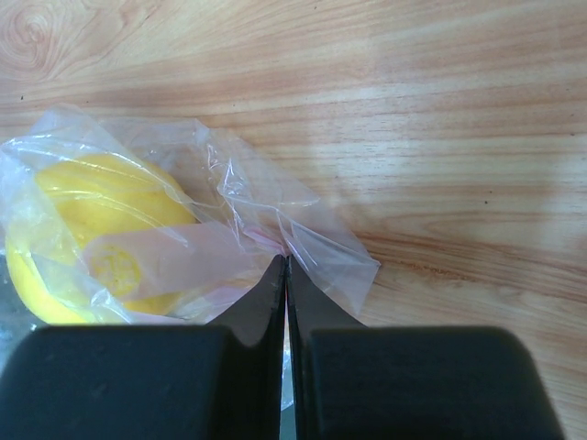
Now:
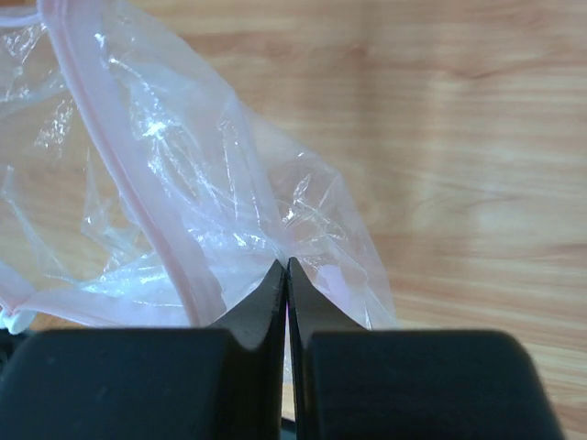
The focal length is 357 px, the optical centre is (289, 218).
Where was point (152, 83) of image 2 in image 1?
out of view
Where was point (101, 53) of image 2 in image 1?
out of view
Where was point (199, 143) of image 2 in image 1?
out of view
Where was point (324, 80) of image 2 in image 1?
out of view
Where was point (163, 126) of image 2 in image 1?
out of view
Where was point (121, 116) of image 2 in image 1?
out of view
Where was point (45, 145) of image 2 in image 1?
out of view
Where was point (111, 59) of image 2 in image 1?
out of view
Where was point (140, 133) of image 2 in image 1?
out of view
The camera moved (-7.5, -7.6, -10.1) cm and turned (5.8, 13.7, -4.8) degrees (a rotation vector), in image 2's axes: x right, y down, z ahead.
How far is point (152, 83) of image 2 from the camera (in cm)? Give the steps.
Same point in image 1: out of view, so can't triangulate
Depth: about 24.8 cm
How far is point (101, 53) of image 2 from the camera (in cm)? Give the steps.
Same point in image 1: out of view, so can't triangulate
Depth: about 25.7 cm
